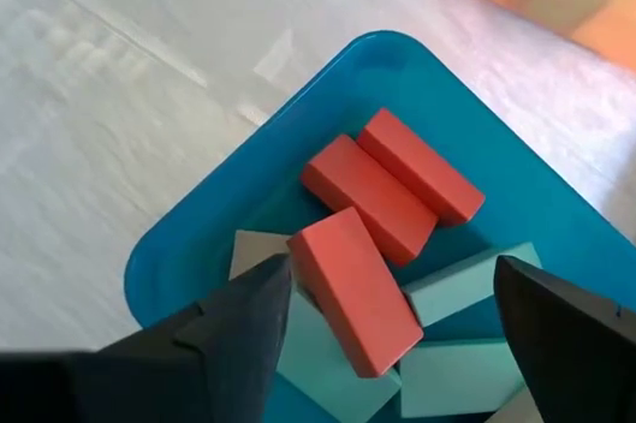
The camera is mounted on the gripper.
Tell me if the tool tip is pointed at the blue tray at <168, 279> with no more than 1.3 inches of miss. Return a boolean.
false
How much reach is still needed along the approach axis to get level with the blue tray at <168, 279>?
It's 2.3 centimeters.
